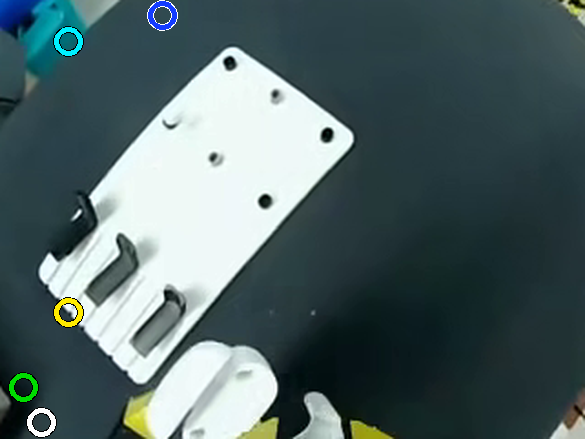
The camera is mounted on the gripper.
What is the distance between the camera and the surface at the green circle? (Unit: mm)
~315 millimeters.

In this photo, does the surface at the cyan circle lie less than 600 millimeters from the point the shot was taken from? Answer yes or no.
No.

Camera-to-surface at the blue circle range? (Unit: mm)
~378 millimeters.

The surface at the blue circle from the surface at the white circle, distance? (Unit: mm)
~465 millimeters.

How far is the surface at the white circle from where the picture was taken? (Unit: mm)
~308 millimeters.

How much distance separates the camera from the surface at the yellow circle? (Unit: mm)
~327 millimeters.

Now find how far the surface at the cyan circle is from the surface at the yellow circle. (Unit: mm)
~1059 millimeters.

